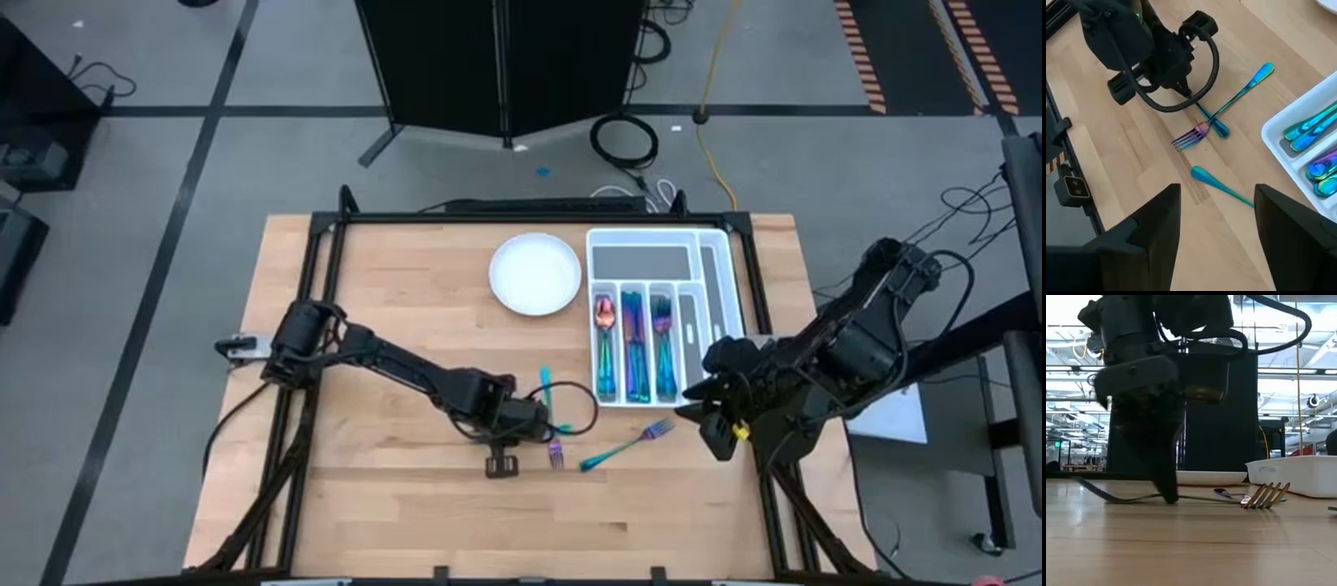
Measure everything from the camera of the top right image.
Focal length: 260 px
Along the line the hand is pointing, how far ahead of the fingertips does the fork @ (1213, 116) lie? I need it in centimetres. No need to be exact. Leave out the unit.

32

